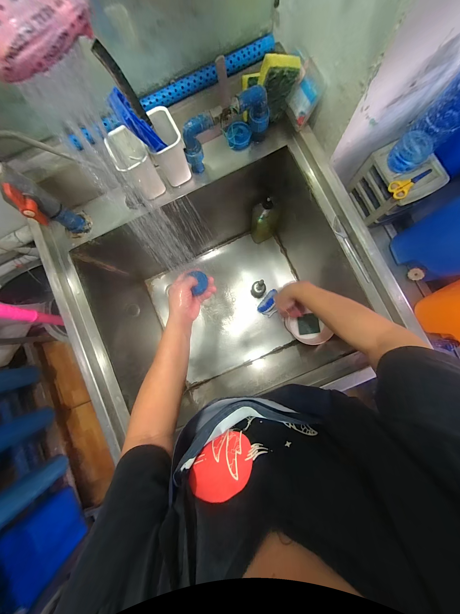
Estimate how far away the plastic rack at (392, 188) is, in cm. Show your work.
Endpoints: (352, 202), (436, 157)
Physical span ≈ 28.1 cm
Span in pixels = √((436 − 352)² + (202 − 157)²) = 95 px
Focal length ≈ 200 px
Depth = focal length × physical span ÷ span in pixels = 200 × 28.1 ÷ 95 = 59.2 cm
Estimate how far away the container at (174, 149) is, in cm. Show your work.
Endpoints: (156, 106), (177, 187)
Physical span ≈ 18.7 cm
Span in pixels = √((177 − 156)² + (187 − 106)²) = 84 px
Depth = focal length × physical span ÷ span in pixels = 200 × 18.7 ÷ 84 = 44.5 cm
